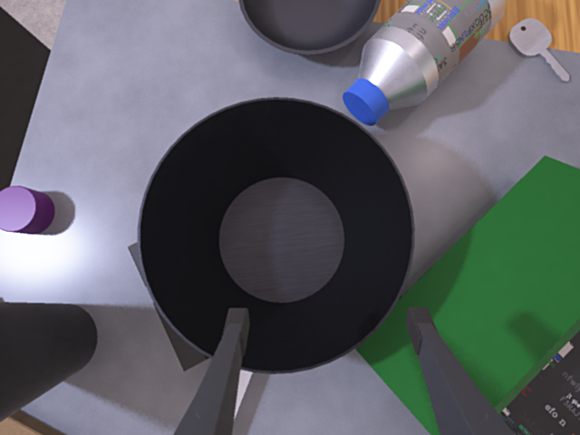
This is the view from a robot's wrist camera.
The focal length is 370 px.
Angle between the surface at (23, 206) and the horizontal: 0°
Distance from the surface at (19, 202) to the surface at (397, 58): 27.3 cm
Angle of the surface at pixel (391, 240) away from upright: 23°
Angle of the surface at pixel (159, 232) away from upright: 23°
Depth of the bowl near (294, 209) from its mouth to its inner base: 6.6 cm
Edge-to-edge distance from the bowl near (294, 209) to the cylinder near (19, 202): 10.6 cm
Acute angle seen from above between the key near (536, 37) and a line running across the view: 56°
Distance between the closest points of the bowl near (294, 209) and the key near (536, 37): 16.5 cm
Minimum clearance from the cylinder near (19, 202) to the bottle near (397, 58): 22.6 cm
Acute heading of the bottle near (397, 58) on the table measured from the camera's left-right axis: 46°
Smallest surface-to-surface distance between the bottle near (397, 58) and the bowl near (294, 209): 3.2 cm
